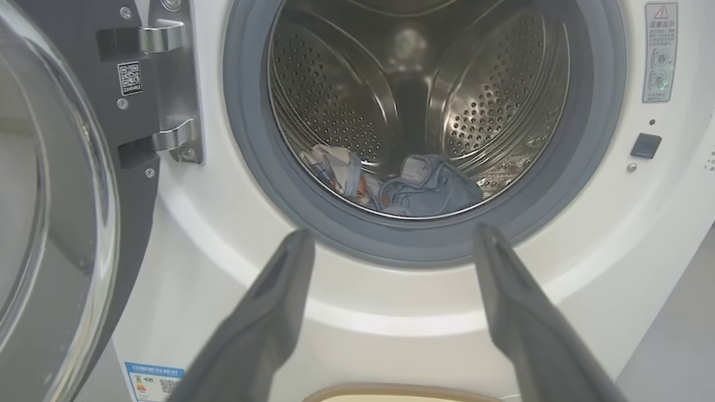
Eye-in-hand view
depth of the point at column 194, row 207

About 37.3cm.

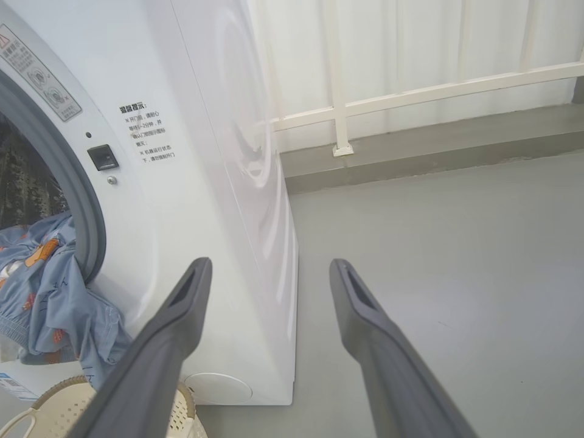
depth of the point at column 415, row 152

About 98.4cm.

